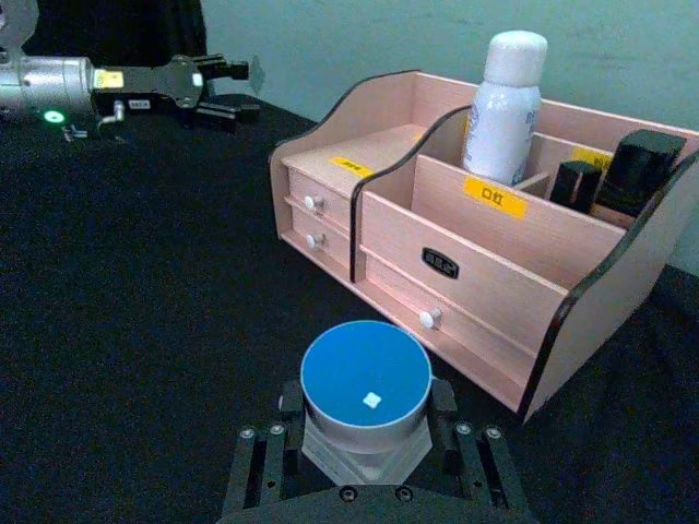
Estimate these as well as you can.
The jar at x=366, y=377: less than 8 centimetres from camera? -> no
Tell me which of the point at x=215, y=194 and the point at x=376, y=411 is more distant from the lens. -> the point at x=215, y=194
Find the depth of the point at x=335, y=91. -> around 71.4 centimetres
